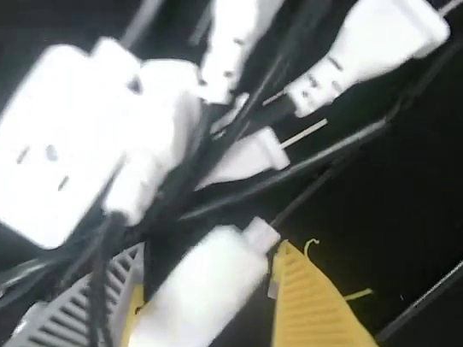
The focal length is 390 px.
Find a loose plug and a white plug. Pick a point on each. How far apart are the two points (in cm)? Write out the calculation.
Loose plug: at (250, 157), depth ≈ 10.2 cm
White plug: at (195, 308), depth ≈ 10.5 cm
Difference in the image plane ≈ 4.3 cm
Depth difference = 10.5 - 10.2 = 0.3 cm
Straight-line distance = sqrt(difference in the image plane^2 + depth difference^2) = sqrt(4.3^2 + 0.3^2) = 4.3 cm
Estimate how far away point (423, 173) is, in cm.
11.5
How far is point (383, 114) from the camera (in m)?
0.108
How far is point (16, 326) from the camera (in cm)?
13.7
